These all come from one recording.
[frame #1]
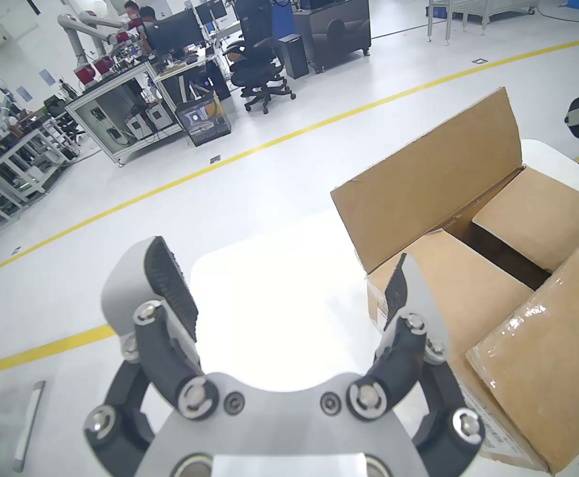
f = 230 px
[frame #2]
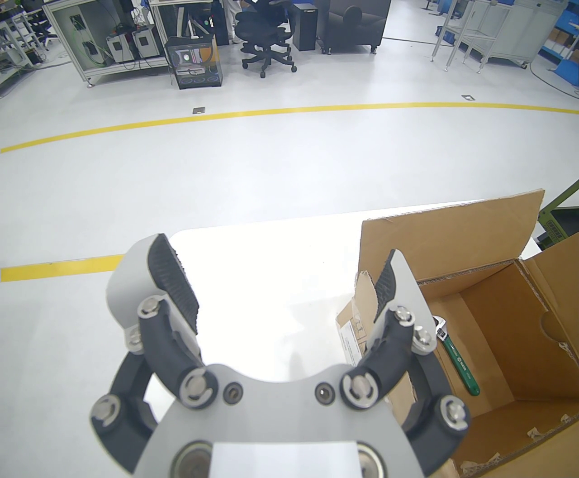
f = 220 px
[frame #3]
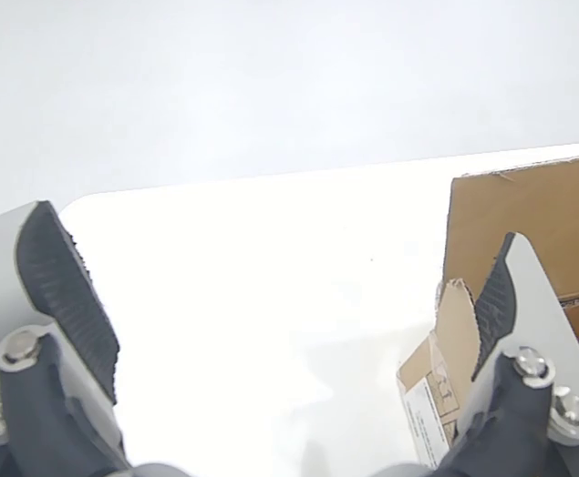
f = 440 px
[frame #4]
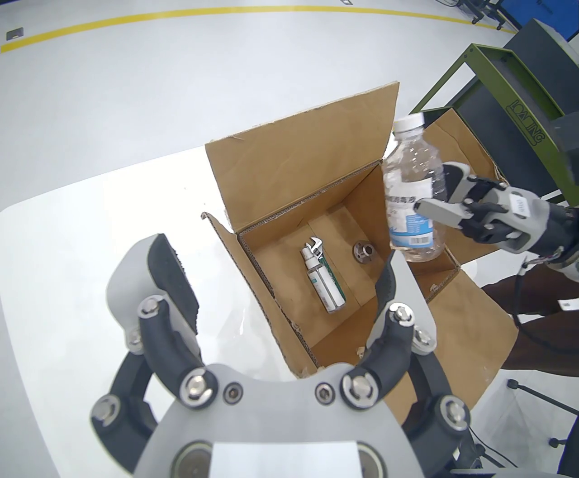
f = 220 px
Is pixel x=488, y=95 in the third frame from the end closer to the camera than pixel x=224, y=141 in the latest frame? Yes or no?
no
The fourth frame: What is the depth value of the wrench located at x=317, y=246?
47.3cm
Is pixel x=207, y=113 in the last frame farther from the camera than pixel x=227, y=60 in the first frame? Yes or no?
no
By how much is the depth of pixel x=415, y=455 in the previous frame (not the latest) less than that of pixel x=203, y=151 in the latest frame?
6.8cm
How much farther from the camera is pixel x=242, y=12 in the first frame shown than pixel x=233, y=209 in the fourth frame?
214.9cm
